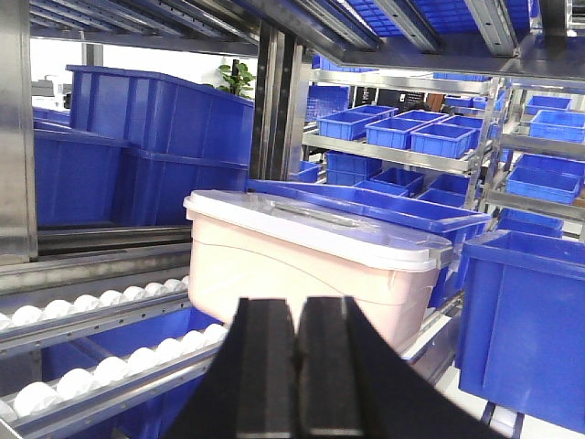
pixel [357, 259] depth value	0.43 m
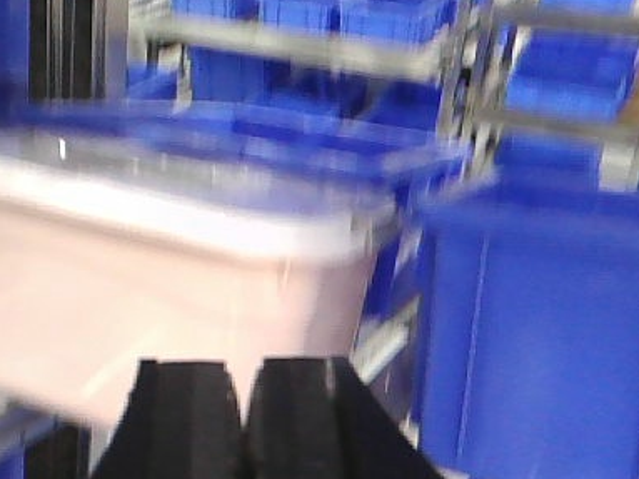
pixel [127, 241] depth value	0.43 m
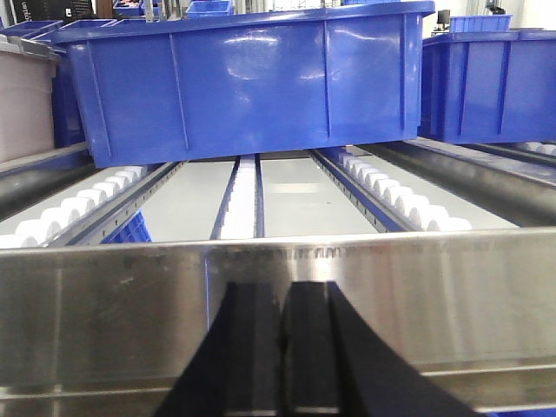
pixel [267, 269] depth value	0.19 m
